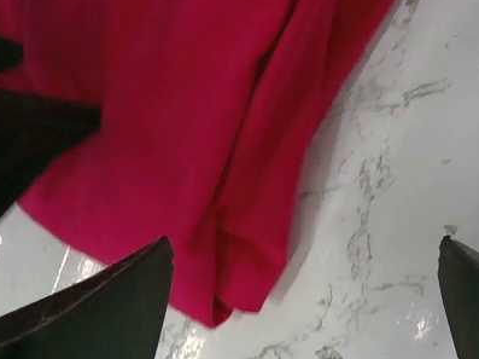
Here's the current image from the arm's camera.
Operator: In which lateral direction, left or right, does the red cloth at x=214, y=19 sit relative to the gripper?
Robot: left
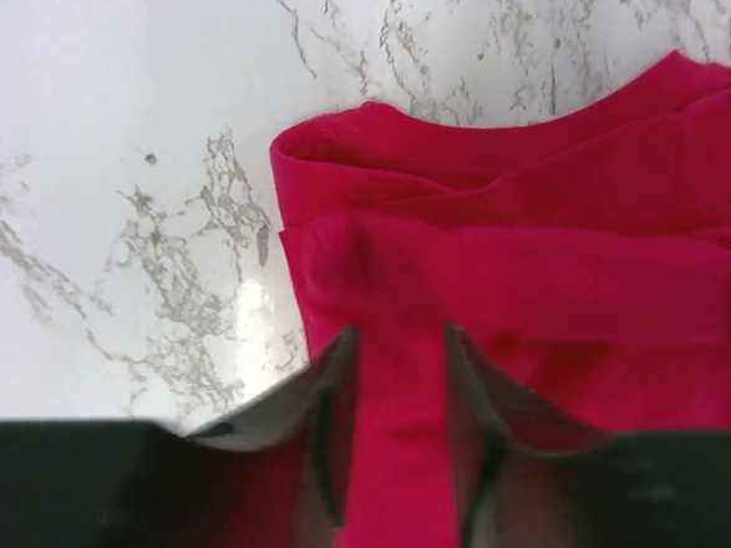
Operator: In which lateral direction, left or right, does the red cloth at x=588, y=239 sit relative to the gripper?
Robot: right
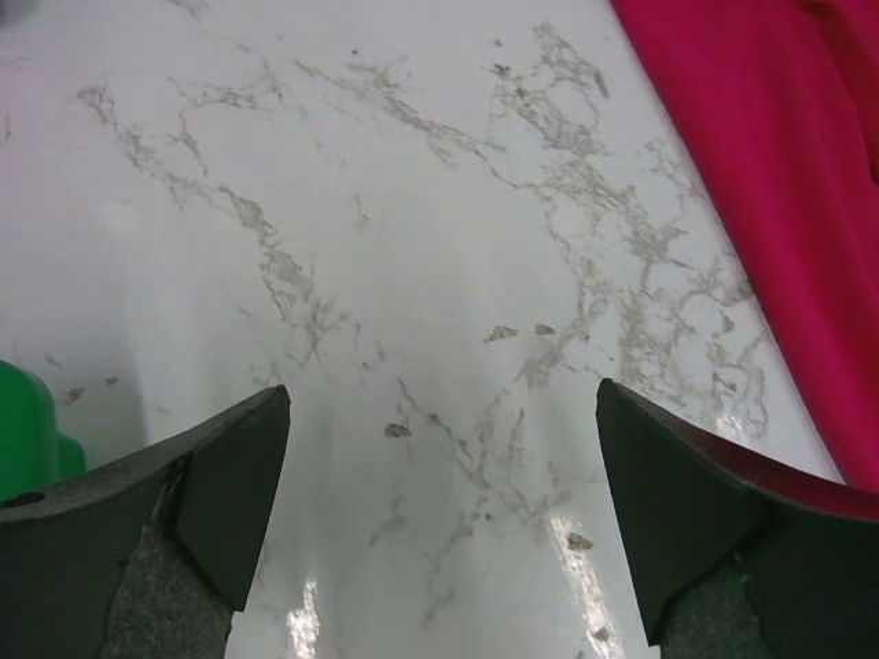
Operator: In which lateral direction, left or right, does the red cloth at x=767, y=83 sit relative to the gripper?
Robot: right
